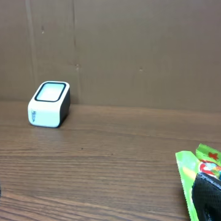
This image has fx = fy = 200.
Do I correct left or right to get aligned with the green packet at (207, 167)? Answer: Right
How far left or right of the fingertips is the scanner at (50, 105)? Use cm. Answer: 11.8 centimeters to the left
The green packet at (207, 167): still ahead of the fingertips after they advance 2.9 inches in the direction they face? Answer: Yes
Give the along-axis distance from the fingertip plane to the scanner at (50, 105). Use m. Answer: 0.394 meters
